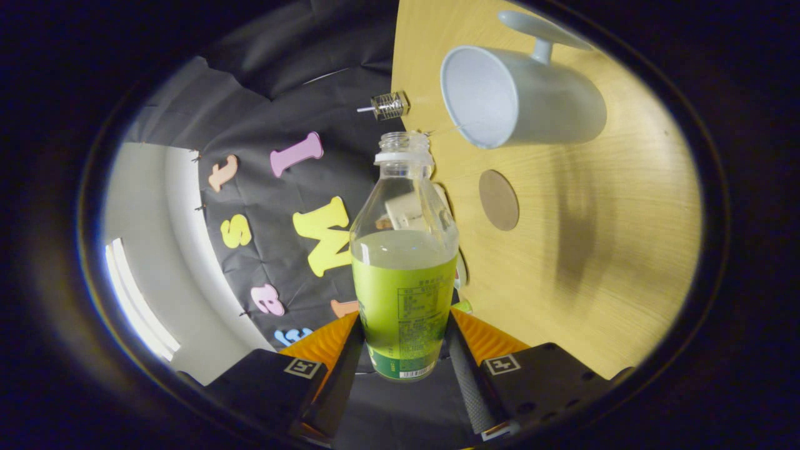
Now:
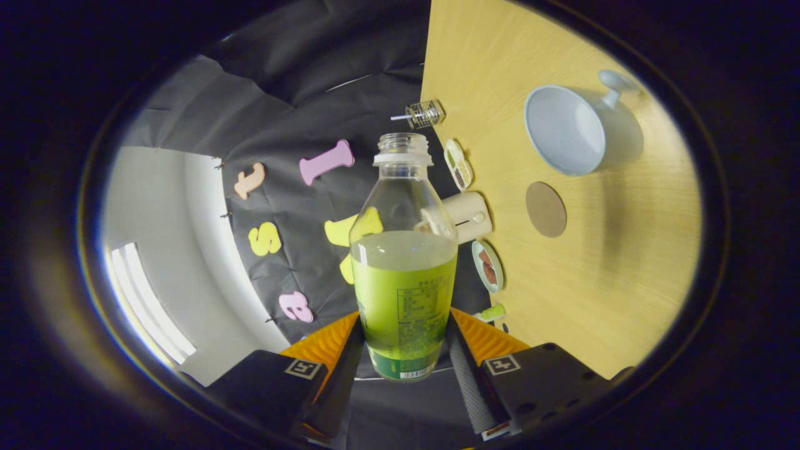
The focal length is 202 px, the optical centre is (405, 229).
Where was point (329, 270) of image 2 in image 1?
[298, 262]
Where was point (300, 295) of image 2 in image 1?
[271, 288]
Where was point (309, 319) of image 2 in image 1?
[280, 312]
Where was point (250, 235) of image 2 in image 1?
[222, 227]
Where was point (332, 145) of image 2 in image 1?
[303, 137]
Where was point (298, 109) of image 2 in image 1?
[273, 102]
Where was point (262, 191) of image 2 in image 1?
[234, 183]
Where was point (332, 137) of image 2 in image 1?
[304, 130]
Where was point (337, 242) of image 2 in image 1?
[305, 234]
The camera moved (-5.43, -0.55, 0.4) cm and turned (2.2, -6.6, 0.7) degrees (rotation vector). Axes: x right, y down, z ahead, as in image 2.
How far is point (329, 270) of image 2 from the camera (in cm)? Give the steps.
Same point in image 1: (298, 262)
Lens distortion: too large to triangulate
Depth ≈ 87.3 cm
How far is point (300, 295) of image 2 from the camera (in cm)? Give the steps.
Same point in image 1: (271, 288)
Lens distortion: too large to triangulate
Depth ≈ 89.9 cm
